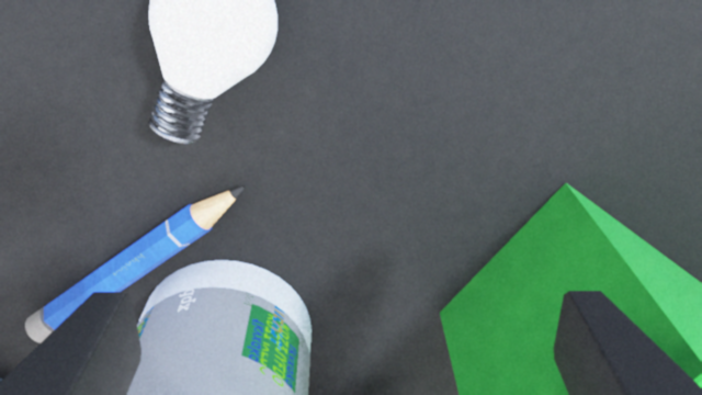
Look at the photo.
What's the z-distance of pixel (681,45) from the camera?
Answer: The depth is 17.3 cm.
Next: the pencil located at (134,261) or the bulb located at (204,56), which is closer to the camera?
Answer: Pretty sure it's the bulb.
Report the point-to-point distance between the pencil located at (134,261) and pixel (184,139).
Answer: Roughly 5.1 cm in a straight line.
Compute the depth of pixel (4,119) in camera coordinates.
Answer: Estimated at 17.9 cm.
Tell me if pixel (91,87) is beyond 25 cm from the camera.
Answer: No
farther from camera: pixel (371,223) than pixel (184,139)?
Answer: Yes
